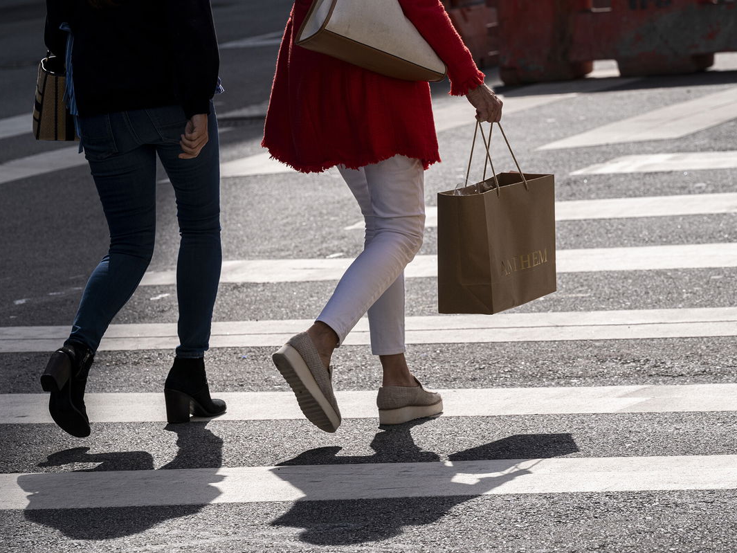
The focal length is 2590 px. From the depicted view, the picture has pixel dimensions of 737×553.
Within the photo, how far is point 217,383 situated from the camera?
30.6 feet

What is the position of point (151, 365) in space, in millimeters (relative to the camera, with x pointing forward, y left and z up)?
(9914, 832, -339)

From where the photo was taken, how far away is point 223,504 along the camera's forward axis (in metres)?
6.94

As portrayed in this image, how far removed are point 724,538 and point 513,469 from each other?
121 cm

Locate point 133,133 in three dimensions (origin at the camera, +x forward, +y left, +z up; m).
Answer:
(7.95, 0.72, 0.44)

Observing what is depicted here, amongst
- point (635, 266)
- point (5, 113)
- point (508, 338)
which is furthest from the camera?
point (5, 113)

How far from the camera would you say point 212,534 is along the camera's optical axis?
6.53m

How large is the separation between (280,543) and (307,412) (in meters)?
1.25

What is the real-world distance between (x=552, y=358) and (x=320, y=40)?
2396 millimetres

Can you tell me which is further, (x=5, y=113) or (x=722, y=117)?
(x=5, y=113)

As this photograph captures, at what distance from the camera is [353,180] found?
26.5 feet

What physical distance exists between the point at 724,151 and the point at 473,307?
9.05 metres

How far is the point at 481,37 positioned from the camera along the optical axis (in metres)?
29.8

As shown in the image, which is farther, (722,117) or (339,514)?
(722,117)

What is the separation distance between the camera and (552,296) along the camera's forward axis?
11.1 m

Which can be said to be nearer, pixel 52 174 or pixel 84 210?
pixel 84 210

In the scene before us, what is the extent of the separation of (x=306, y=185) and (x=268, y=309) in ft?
18.3

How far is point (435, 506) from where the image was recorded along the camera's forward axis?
671 cm

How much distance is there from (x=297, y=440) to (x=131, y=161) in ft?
3.32

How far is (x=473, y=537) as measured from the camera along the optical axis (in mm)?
6305

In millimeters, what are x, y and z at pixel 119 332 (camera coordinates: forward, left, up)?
(10914, 1050, -236)

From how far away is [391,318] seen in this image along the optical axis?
8266mm

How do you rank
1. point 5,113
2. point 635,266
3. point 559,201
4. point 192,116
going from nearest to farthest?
point 192,116 < point 635,266 < point 559,201 < point 5,113
